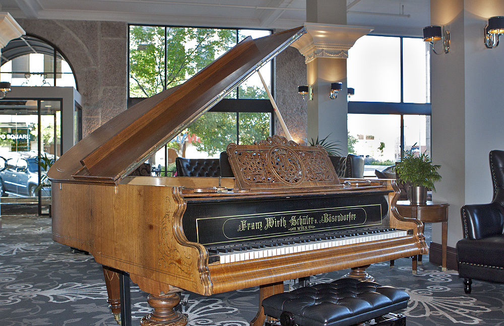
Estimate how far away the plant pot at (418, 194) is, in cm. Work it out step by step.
Opposite edges: (407, 195), (427, 195)
True span ≈ 19.7 cm
Span in the image = 427 - 407 = 20 px
Focal length ≈ 420 px
Depth = focal length · true span / span in the image = 420 · 19.7 / 20 = 413.7 cm
